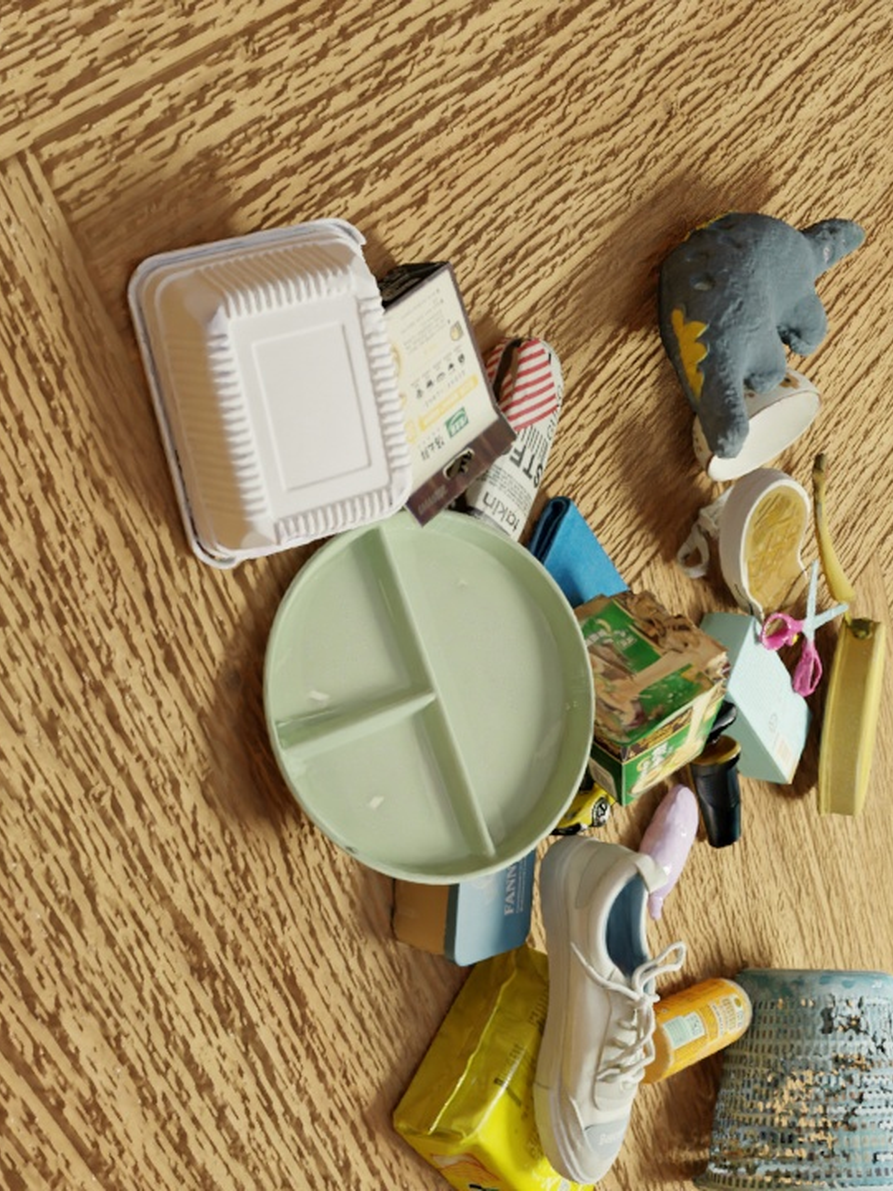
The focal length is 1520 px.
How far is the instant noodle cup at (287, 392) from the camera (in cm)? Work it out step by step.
Edges: (230, 238), (305, 545)
True size across the line of sight ~ 16.9 cm
Size in the image = sqrt((305 - 230)**2 + (545 - 238)**2) = 316 px
Distance = focal length * true size / size in the image = 1520 * 16.9 / 316 = 81.3 cm
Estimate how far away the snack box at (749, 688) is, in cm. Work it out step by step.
Edges: (741, 613), (786, 784)
True size across the line of sight ~ 15.6 cm
Size in the image = sqrt((786 - 741)**2 + (784 - 613)**2) = 177 px
Distance = focal length * true size / size in the image = 1520 * 15.6 / 177 = 134.0 cm
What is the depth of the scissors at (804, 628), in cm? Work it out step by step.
Edges: (819, 564), (802, 697)
True size across the line of sight ~ 11.8 cm
Size in the image = sqrt((819 - 802)**2 + (697 - 564)**2) = 134 px
Distance = focal length * true size / size in the image = 1520 * 11.8 / 134 = 133.9 cm
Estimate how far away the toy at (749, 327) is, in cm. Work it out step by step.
Edges: (863, 228), (706, 439)
True size across the line of sight ~ 20.7 cm
Size in the image = sqrt((863 - 706)**2 + (439 - 228)**2) = 263 px
Distance = focal length * true size / size in the image = 1520 * 20.7 / 263 = 119.6 cm
